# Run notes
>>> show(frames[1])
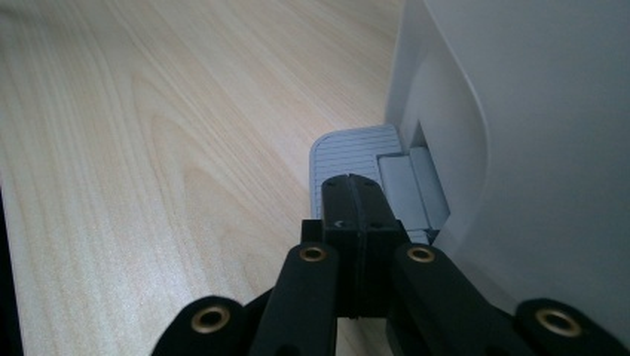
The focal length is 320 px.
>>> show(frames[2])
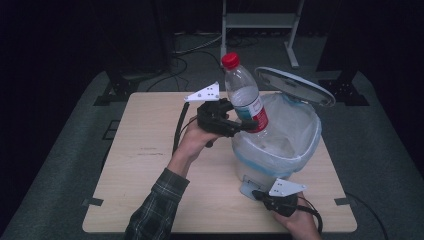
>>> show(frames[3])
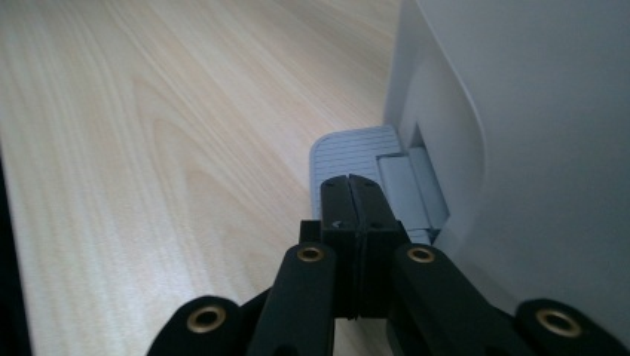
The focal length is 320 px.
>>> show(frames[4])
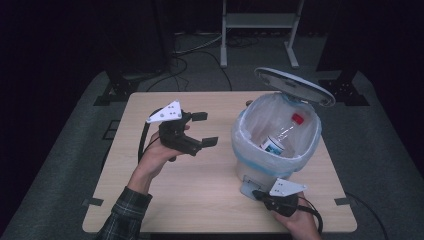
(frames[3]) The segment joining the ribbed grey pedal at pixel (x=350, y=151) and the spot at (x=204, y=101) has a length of 9.4 centimetres.
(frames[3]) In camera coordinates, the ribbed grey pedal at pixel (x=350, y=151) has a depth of 12.4 centimetres.
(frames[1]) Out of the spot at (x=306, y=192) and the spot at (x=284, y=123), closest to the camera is the spot at (x=306, y=192).
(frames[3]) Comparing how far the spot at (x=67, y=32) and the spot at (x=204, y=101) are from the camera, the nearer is the spot at (x=204, y=101).
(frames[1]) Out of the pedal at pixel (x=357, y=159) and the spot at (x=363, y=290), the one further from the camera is the pedal at pixel (x=357, y=159).
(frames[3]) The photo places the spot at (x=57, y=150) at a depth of 15.2 centimetres.
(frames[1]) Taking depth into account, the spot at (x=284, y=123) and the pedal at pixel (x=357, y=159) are 5.6 centimetres apart.
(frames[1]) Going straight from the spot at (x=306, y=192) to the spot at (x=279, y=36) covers 12.9 centimetres.
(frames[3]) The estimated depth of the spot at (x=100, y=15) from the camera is 23.1 centimetres.
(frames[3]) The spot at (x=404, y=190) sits 10.3 centimetres from the camera.
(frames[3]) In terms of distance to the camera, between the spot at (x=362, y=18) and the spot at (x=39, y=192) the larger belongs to the spot at (x=362, y=18).
